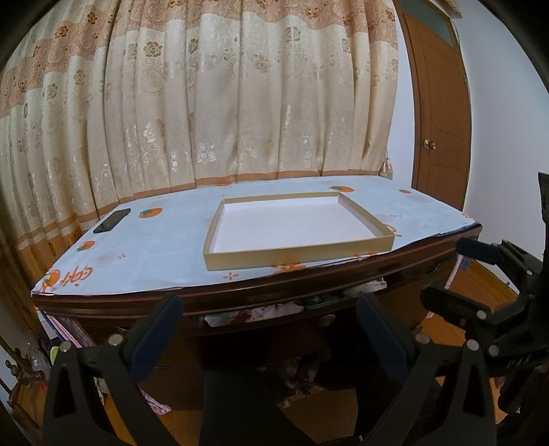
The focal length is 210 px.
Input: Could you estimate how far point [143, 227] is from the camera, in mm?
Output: ~450 millimeters.
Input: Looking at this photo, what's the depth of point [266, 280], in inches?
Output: ~11.0 inches.
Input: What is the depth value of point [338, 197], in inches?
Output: ~20.9 inches.
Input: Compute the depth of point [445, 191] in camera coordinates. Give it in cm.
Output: ~112.1 centimeters.
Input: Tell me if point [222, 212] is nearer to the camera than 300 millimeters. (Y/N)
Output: N.
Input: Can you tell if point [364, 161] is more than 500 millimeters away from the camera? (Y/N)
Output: Y.
